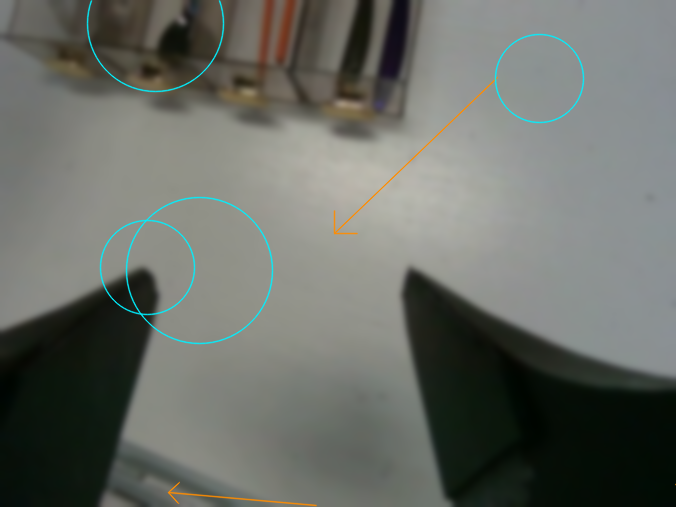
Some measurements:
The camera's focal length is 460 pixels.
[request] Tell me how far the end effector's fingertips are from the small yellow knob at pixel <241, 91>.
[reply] About 24 cm.
